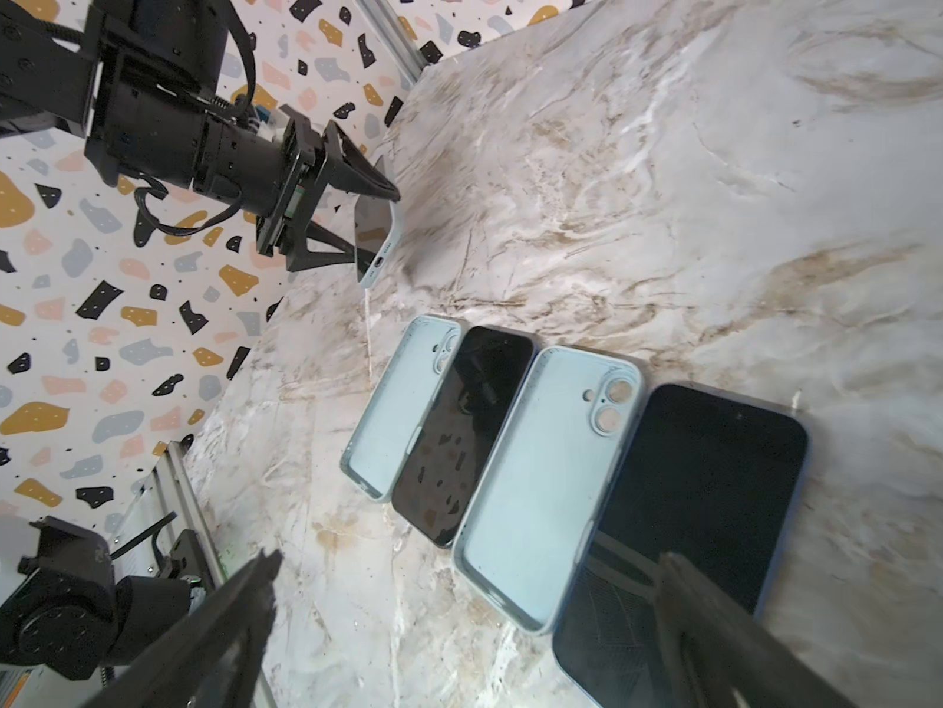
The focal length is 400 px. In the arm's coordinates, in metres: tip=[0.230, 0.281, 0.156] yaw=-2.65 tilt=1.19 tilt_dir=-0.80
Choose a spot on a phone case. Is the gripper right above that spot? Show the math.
Phone case: at (554, 458)
Where the gripper would land: (626, 616)
Offset right in the image ≈ -0.025 m
Offset up in the image ≈ 0.079 m
Image right, in the arm's axes = (cos(yaw), sin(yaw)) = (cos(-2.65), sin(-2.65)) = (-0.882, -0.472)
Image up, in the arm's axes = (-sin(yaw), cos(yaw)) = (0.472, -0.882)
Move = offset right × image right + offset up × image up = -0.025 × (-0.882, -0.472) + 0.079 × (0.472, -0.882) = (0.059, -0.058) m
New position = tip + move = (0.230, 0.281) + (0.059, -0.058) = (0.289, 0.223) m
Length of the move = √(0.059² + (-0.058)²) = 0.083 m
Lined up (within 0.02 m)? 0.083 ≥ 0.02, so no
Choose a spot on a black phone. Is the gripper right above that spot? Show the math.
Black phone: at (444, 465)
Where the gripper would land: (626, 616)
Offset right in the image ≈ -0.106 m
Offset up in the image ≈ 0.092 m
Image right, in the arm's axes = (cos(yaw), sin(yaw)) = (cos(-2.65), sin(-2.65)) = (-0.882, -0.472)
Image up, in the arm's axes = (-sin(yaw), cos(yaw)) = (0.472, -0.882)
Move = offset right × image right + offset up × image up = -0.106 × (-0.882, -0.472) + 0.092 × (0.472, -0.882) = (0.137, -0.031) m
New position = tip + move = (0.230, 0.281) + (0.137, -0.031) = (0.367, 0.250) m
Length of the move = √(0.137² + (-0.031)²) = 0.140 m
Lined up (within 0.02 m)? 0.140 ≥ 0.02, so no
